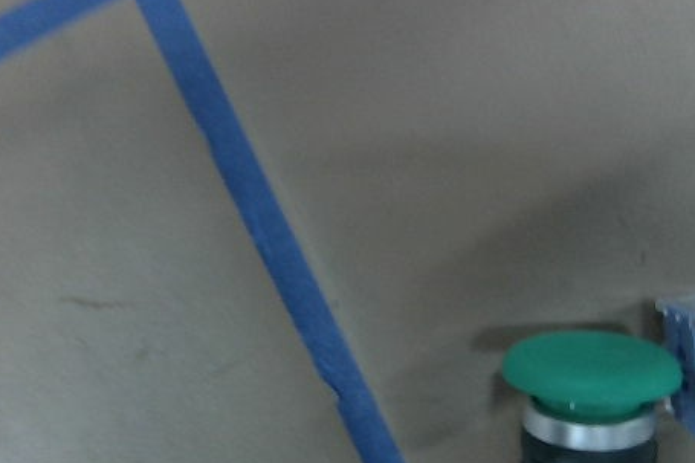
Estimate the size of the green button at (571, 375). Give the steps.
Actual size ≈ 3.7 cm
Edges: (502, 372), (679, 381)
Size in the image = √((679 - 502)² + (381 - 372)²) = 177 px
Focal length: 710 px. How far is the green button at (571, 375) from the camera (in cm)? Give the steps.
Distance = focal length × actual size / size in the image = 710 × 3.7 / 177 = 14.8 cm
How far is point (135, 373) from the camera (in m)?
0.185
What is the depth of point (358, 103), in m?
0.175
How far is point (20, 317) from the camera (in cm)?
18.4
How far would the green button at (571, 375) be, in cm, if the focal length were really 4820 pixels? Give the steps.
Distance = focal length × actual size / size in the image = 4820 × 3.7 / 177 = 100.8 cm
